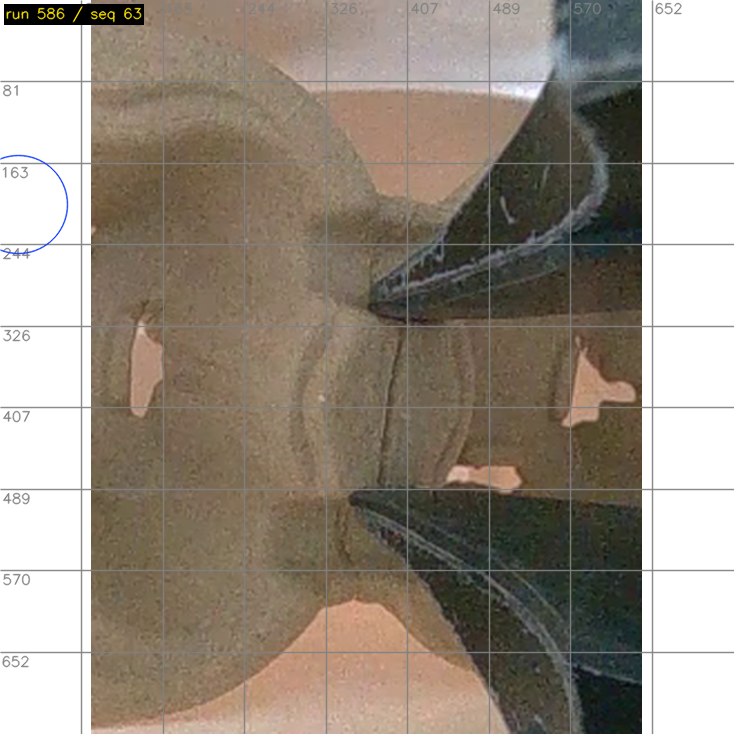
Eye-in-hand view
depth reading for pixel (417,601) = 154 millimeters
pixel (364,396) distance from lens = 143 millimeters
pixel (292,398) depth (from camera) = 141 millimeters
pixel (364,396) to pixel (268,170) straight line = 40 millimeters
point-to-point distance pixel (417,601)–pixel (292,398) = 43 millimeters
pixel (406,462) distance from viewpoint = 149 millimeters
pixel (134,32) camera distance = 127 millimeters
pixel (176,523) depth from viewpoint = 148 millimeters
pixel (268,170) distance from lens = 140 millimeters
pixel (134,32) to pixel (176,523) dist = 80 millimeters
